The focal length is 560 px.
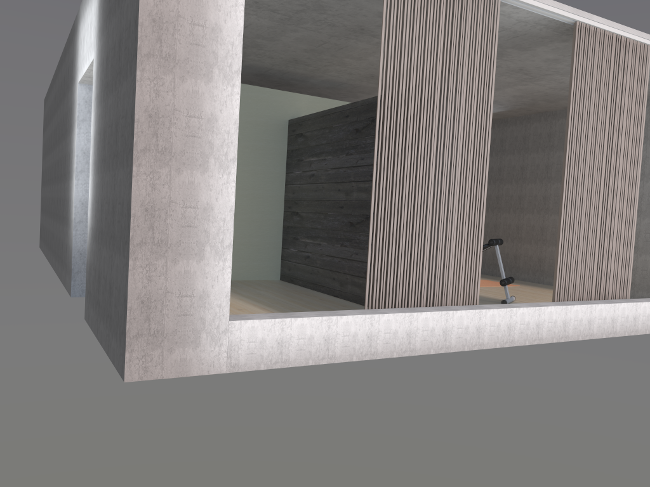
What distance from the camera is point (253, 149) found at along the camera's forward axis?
7275 mm

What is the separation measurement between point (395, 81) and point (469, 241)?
4.56 feet

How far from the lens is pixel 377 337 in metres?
3.84

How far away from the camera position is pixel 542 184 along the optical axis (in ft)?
29.8

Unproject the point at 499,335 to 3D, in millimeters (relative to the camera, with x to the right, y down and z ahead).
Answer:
(1368, 725, 4421)

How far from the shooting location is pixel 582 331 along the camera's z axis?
4.92 meters

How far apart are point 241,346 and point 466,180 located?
7.28ft

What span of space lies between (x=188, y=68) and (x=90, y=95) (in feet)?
9.67

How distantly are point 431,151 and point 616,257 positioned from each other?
8.12ft

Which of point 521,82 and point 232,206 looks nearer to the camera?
point 232,206

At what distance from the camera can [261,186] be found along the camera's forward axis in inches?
290

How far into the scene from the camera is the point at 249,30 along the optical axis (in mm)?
5807

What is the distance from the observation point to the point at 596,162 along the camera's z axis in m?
5.18

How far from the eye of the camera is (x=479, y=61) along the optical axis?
4.43 metres

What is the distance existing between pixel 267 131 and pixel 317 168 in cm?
105

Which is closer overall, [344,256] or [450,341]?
[450,341]

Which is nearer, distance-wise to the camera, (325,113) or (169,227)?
(169,227)

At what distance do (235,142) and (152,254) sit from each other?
2.59 ft

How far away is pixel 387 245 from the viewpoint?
408cm

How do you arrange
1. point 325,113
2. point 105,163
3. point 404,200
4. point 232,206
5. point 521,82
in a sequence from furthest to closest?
point 521,82
point 325,113
point 404,200
point 105,163
point 232,206

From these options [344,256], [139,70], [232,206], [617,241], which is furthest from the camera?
[344,256]

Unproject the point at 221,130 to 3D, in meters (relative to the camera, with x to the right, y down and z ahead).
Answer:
(-0.59, -0.64, 3.19)

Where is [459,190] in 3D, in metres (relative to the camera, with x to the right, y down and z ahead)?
(1.05, -0.41, 4.40)
